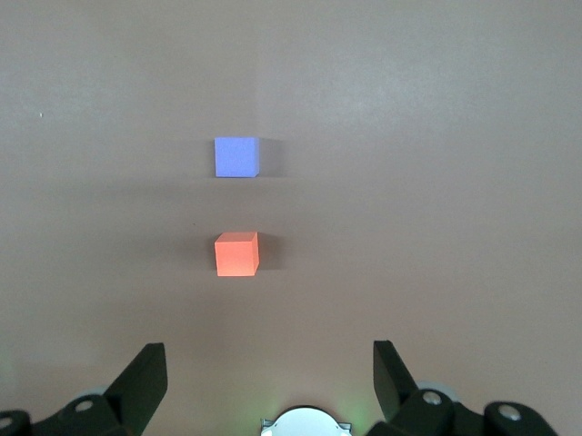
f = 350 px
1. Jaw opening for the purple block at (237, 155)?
Probably around 6.7 cm.
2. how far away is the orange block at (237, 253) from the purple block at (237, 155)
Around 15.9 cm.
